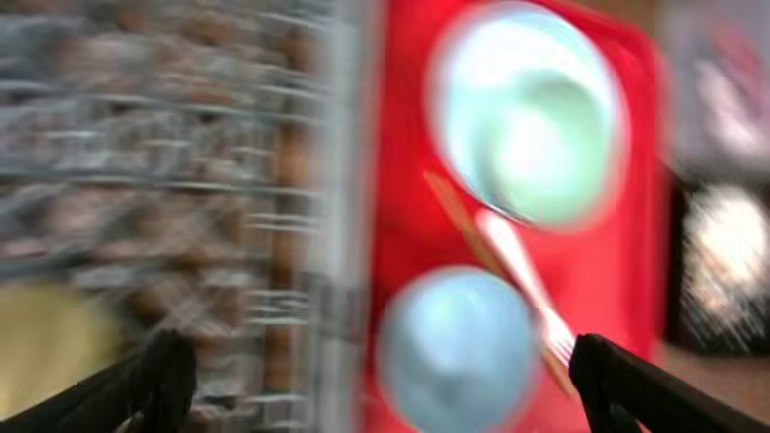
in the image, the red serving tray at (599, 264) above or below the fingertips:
above
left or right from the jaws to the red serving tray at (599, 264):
right
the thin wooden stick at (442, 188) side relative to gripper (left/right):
right
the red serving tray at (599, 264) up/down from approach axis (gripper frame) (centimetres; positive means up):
-13
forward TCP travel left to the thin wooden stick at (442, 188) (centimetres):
23
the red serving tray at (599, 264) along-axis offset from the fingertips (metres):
0.24
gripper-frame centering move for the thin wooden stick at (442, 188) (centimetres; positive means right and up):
5, -5
